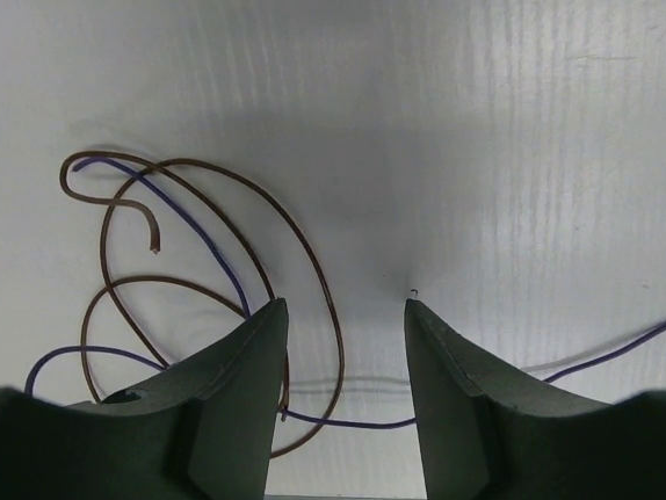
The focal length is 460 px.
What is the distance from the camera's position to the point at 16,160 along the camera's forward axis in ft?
0.502

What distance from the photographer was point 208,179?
146 mm

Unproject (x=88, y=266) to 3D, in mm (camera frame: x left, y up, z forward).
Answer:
(91, -6, 168)

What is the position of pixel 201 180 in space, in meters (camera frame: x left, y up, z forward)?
(0.043, 0.022, 0.146)

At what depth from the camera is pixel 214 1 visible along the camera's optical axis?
4.84 inches

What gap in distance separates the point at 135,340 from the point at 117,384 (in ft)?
0.091

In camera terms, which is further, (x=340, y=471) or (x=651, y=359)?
(x=340, y=471)

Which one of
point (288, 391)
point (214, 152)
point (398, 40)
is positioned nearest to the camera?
point (398, 40)

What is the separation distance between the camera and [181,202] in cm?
15.1

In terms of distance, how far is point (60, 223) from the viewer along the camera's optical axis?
0.528 feet

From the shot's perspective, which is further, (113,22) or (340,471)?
(340,471)

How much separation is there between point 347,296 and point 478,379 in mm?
78

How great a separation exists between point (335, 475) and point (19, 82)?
0.618ft

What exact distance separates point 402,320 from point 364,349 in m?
0.019

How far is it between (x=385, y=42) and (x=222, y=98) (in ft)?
0.163

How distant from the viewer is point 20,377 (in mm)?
199

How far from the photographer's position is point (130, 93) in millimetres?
137

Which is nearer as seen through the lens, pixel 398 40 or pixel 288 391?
pixel 398 40

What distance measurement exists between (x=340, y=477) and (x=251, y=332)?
4.69 inches

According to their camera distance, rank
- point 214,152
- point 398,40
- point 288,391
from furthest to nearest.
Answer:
point 288,391, point 214,152, point 398,40

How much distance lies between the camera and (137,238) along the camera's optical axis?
15.9cm

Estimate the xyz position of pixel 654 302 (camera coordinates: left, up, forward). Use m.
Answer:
(-0.102, -0.016, 0.140)

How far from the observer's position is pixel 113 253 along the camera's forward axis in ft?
0.537
